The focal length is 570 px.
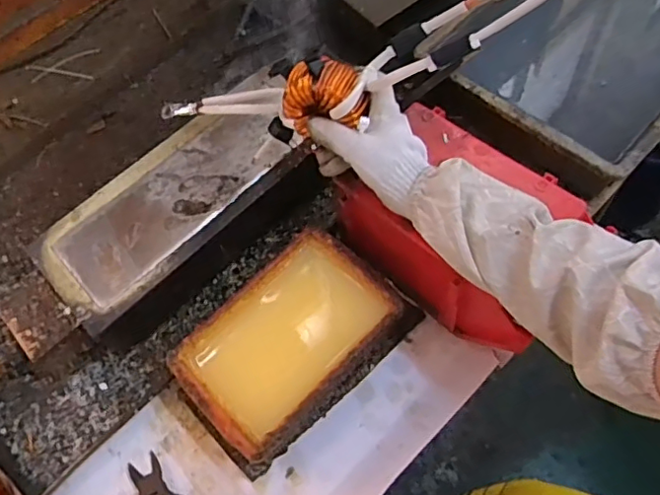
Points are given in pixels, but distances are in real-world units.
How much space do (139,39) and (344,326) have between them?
0.590 m

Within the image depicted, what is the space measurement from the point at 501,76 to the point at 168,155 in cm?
43.5

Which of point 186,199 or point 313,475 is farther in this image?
point 186,199

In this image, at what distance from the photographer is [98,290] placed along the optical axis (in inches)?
22.63

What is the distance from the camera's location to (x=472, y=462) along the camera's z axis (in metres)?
1.244

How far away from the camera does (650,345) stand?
378 mm

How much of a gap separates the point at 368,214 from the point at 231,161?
0.570 ft

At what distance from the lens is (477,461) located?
4.082ft

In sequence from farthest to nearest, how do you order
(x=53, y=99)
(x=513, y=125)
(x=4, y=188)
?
(x=53, y=99)
(x=4, y=188)
(x=513, y=125)

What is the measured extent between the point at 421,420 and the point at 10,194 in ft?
1.885

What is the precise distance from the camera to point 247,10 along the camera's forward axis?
2.730ft

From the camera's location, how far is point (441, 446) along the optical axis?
1.272m

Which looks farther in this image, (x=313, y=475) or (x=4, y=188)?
(x=4, y=188)

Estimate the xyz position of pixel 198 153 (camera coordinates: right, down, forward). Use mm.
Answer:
(-149, -108, 642)

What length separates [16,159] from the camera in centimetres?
75.4

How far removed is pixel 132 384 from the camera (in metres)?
0.605

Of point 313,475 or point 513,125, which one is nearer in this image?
point 313,475

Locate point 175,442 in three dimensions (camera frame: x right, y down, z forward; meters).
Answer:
(-0.152, 0.190, 0.582)

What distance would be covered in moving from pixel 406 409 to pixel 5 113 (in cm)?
69.2

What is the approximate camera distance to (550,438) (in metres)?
1.239

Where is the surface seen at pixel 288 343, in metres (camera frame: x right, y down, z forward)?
(-0.039, 0.090, 0.552)

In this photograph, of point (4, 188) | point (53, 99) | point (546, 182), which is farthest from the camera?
point (53, 99)

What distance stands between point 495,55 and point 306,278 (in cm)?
38.5
